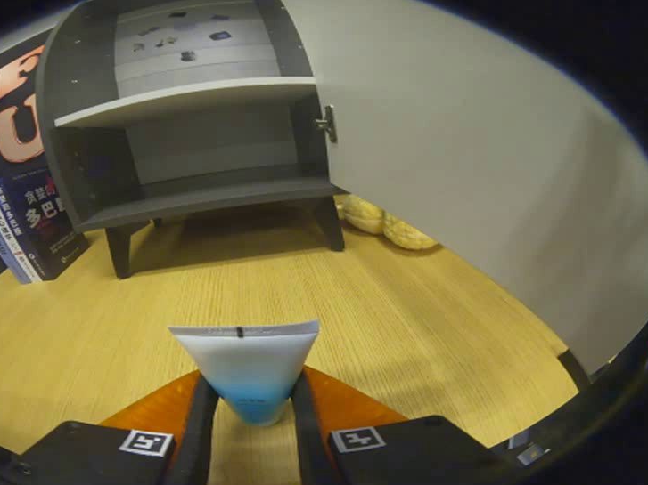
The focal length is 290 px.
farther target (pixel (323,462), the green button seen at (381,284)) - not found
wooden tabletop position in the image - (49,334)
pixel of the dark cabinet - (192,120)
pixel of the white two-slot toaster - no white two-slot toaster in view
